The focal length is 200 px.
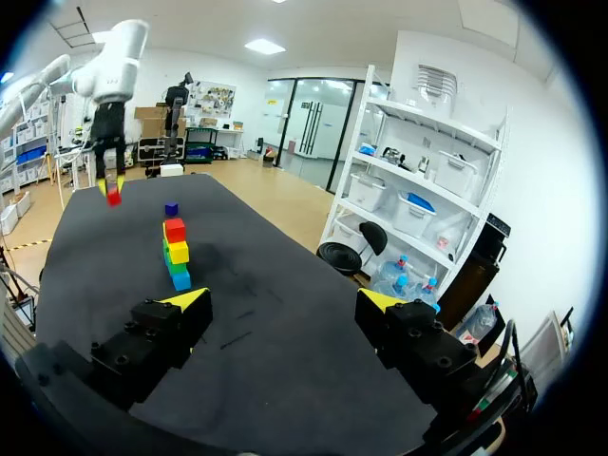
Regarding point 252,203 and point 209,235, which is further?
point 252,203

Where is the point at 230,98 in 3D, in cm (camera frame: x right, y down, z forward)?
(-143.5, -290.6, 393.3)

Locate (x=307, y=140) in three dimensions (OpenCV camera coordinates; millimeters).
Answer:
(311, -1598, 3707)

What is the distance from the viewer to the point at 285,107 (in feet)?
12.969

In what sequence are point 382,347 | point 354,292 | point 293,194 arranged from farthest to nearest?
point 293,194 > point 354,292 > point 382,347

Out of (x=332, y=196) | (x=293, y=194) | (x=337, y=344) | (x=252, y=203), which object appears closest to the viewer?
(x=337, y=344)

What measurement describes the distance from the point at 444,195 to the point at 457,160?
0.250 m

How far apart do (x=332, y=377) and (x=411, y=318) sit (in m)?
0.259

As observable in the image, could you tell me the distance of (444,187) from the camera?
1013 mm

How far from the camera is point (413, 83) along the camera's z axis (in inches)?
48.25

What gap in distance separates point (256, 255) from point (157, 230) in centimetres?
27.5

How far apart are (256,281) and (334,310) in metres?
0.166

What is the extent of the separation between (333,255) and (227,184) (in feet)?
7.385

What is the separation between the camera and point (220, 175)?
3277mm

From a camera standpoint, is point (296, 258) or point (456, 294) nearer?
point (296, 258)

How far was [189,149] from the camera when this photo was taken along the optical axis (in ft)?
12.263

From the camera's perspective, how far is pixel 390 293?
96.5 cm

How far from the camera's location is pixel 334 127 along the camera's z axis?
3197mm

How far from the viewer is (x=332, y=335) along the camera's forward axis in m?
0.306

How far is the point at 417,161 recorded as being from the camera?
1.448 metres

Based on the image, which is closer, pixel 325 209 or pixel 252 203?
pixel 252 203

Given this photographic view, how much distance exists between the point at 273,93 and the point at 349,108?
2285 millimetres

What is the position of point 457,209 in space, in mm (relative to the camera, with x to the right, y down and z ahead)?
(1393, -103, 1259)
